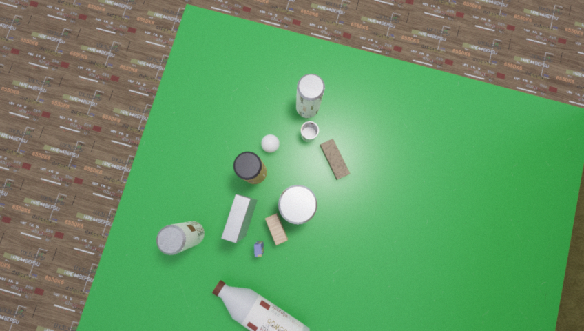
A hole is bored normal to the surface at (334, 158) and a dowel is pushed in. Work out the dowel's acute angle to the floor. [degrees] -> around 90 degrees
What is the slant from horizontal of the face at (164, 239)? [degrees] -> around 0 degrees
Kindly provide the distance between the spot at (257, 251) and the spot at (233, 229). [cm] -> around 9.2 centimetres
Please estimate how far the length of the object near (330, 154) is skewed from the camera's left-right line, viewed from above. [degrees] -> around 65 degrees
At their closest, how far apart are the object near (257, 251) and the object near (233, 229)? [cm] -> around 2.7 centimetres
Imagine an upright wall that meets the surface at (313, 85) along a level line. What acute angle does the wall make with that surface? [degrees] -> around 90 degrees
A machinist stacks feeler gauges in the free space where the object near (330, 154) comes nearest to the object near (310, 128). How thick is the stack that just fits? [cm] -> around 1.7 centimetres
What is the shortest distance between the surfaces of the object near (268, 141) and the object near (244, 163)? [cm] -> around 2.4 centimetres
